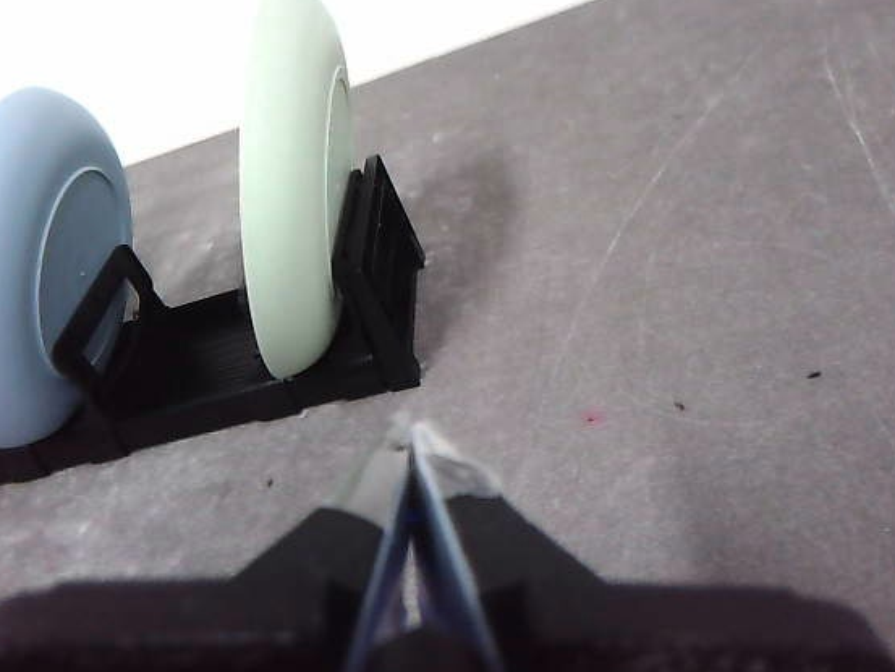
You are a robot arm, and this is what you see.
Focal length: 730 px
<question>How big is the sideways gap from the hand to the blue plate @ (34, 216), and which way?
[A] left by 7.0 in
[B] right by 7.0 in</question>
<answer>[A] left by 7.0 in</answer>
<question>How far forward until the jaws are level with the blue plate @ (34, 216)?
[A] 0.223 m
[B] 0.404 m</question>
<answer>[A] 0.223 m</answer>
